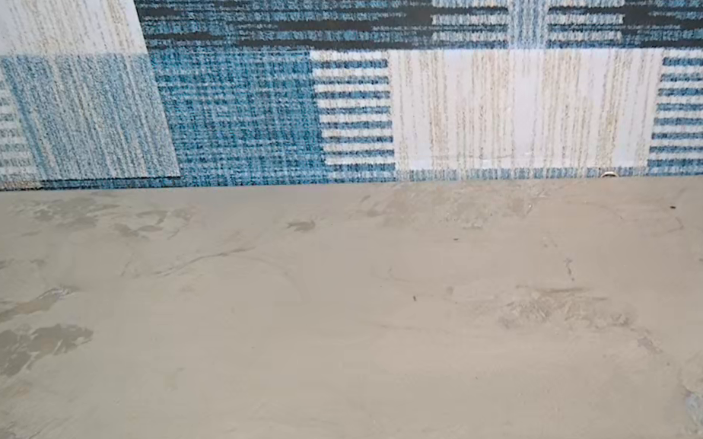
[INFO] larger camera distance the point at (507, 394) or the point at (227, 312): point at (227, 312)
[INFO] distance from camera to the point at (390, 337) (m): 0.316
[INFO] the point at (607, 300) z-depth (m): 0.309
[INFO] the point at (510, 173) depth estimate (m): 0.499
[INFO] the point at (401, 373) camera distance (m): 0.291
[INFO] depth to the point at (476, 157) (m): 0.498
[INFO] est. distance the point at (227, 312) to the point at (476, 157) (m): 0.268
